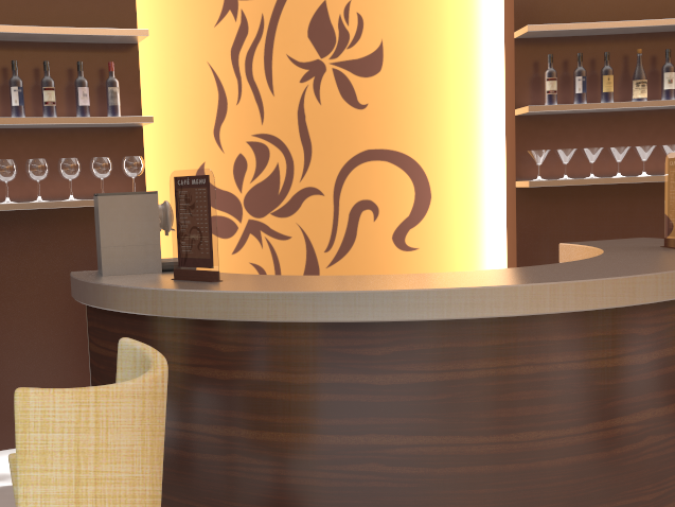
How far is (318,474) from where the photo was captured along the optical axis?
311cm

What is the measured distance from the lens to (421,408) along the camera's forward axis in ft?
10.0

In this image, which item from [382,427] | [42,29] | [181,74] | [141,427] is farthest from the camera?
[181,74]

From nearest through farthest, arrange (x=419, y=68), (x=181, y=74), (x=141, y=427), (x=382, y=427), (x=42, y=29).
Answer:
1. (x=141, y=427)
2. (x=382, y=427)
3. (x=42, y=29)
4. (x=181, y=74)
5. (x=419, y=68)

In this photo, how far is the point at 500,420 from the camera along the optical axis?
309 cm

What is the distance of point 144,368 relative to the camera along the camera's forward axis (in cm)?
256

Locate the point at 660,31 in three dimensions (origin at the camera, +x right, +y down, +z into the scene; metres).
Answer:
(1.87, -1.29, 5.70)

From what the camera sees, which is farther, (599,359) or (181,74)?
(181,74)

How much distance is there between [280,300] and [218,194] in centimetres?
311

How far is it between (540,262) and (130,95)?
2611mm

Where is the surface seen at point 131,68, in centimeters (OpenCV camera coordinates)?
(-112, -101, 510)

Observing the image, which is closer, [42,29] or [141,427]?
[141,427]

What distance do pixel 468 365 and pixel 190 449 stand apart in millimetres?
1035

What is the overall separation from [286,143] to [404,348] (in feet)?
10.8

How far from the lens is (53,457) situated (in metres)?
2.06

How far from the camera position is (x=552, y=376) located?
3122 millimetres

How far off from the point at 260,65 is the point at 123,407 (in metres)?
4.19

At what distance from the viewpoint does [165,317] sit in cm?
332

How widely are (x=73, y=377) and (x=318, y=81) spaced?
2.49m

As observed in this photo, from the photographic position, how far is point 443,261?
254 inches

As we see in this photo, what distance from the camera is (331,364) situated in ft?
10.1

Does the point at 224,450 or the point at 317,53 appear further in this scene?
the point at 317,53

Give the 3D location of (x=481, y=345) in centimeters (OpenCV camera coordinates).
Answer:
(46, 30, 306)
